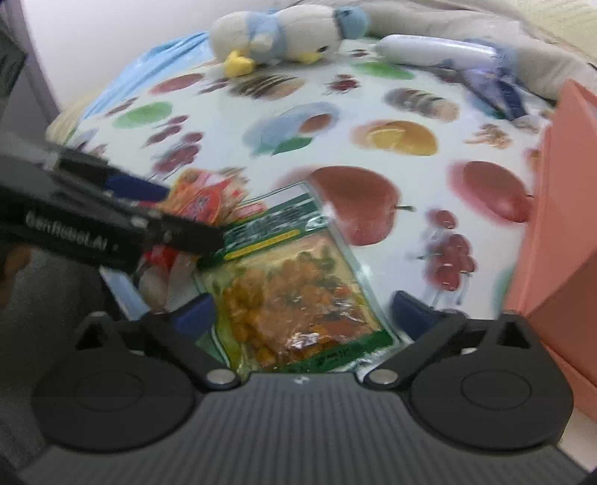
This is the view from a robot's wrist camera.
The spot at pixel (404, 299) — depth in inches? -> ~4.5 in
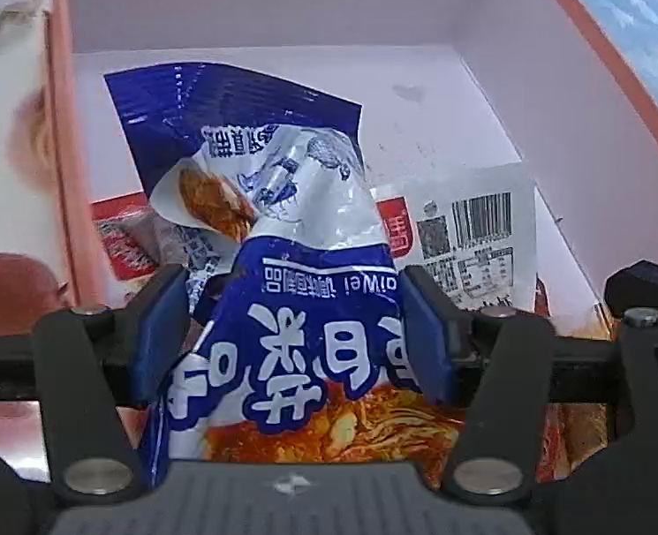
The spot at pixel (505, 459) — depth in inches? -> ~2.7 in
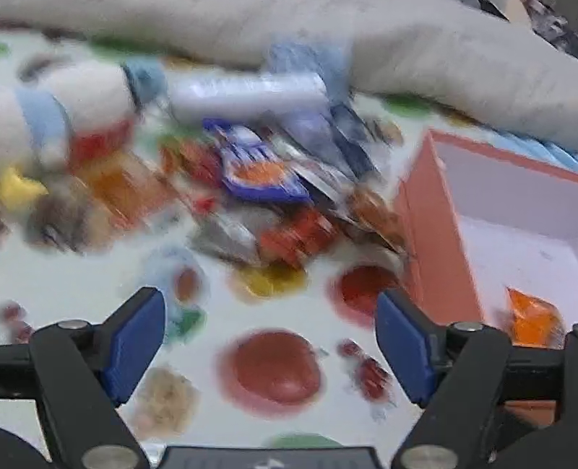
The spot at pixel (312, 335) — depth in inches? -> ~20.7 in
